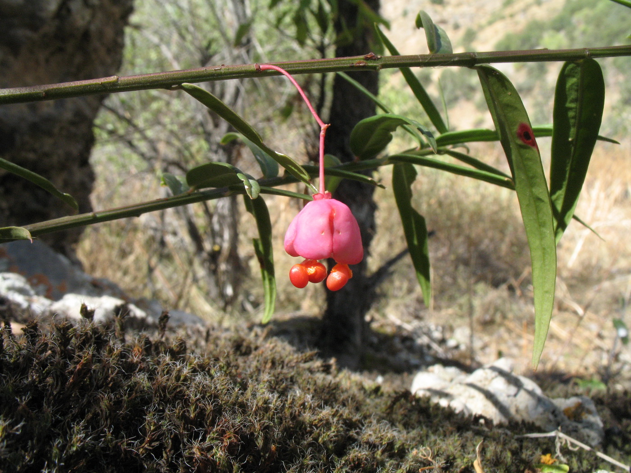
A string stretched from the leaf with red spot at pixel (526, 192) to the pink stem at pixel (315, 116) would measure 3.9 cm.
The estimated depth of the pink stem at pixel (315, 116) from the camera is 8.5 cm.
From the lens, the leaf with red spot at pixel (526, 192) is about 9.6 cm away.
